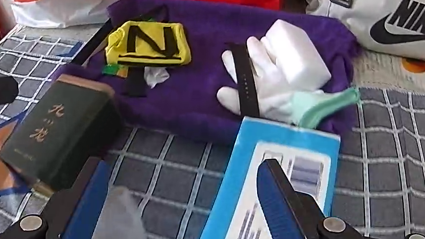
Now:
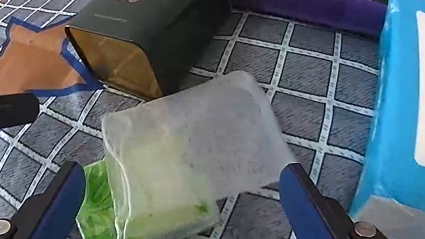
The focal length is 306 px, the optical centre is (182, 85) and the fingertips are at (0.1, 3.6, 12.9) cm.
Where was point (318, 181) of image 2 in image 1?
out of view
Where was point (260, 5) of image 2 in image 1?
[145, 122]
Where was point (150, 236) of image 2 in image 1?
out of view
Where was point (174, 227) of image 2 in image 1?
out of view
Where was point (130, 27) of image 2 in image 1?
[37, 166]
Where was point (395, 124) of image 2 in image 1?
out of view
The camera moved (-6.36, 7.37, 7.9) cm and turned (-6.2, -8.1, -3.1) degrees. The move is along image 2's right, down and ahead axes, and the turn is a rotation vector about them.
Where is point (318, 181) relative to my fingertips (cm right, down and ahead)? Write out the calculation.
Match in image 1: out of view, so can't triangulate
Estimated depth ≈ 16.4 cm
Right of the camera ≈ 8.1 cm
Down from the camera ≈ 5.7 cm
Offset = (right, down, depth) - fingertips = (8.1, 5.7, 16.4) - (0.1, 3.6, 12.9) = (8.0, 2.1, 3.5) cm
Between the fingers? no
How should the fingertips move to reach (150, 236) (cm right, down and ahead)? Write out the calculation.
Match in image 1: out of view, so can't triangulate
Estimated depth ≈ 14.4 cm
Right of the camera ≈ -1.7 cm
Down from the camera ≈ 7.8 cm
Offset = (right, down, depth) - fingertips = (-1.7, 7.8, 14.4) - (0.1, 3.6, 12.9) = (-1.8, 4.2, 1.5) cm
Between the fingers? no
